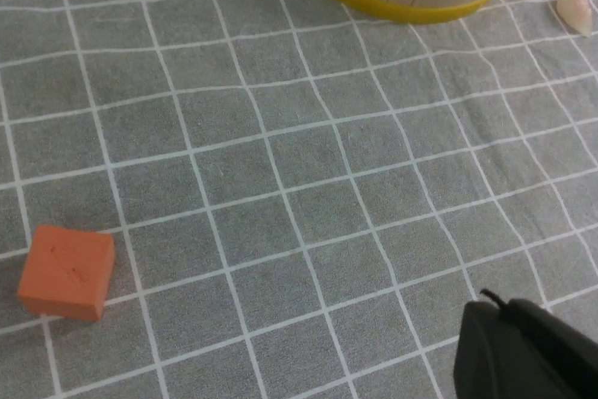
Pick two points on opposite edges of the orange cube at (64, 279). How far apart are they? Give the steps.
Actual span ≈ 4.5 cm
Endpoints: (59, 316), (72, 229)
Span in the image = √((72 - 59)² + (316 - 229)²) = 88 px
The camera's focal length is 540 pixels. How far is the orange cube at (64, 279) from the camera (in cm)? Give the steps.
Distance = focal length × actual span / span in the image = 540 × 4.5 / 88 = 27.6 cm
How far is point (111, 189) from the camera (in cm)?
31.6
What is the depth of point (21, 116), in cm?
32.1
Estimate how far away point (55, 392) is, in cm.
26.6
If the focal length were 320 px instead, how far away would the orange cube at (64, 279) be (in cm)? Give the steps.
Distance = focal length × actual span / span in the image = 320 × 4.5 / 88 = 16.4 cm
